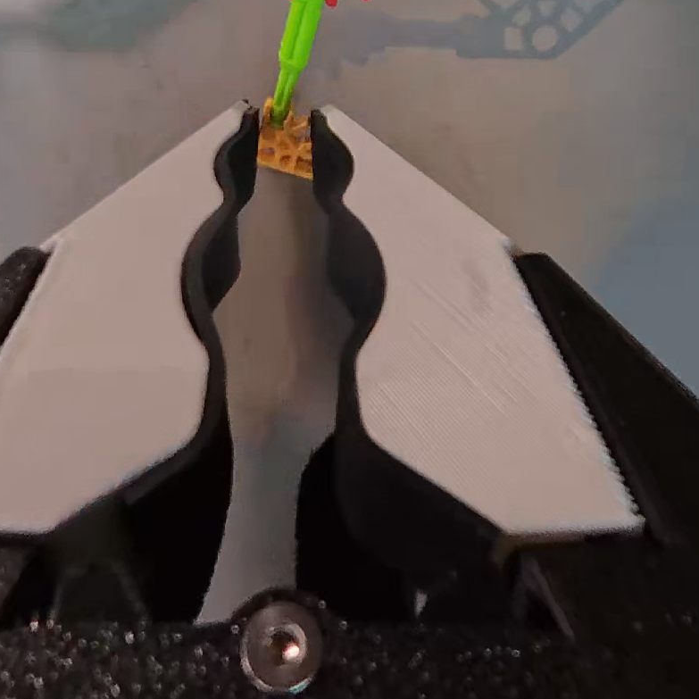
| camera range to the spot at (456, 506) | 2.8in |
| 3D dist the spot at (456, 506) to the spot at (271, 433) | 3.6in |
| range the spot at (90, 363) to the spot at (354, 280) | 1.7in |
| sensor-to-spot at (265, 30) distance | 6.0in |
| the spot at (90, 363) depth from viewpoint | 3.2in |
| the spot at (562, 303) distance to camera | 3.6in |
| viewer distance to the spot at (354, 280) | 4.3in |
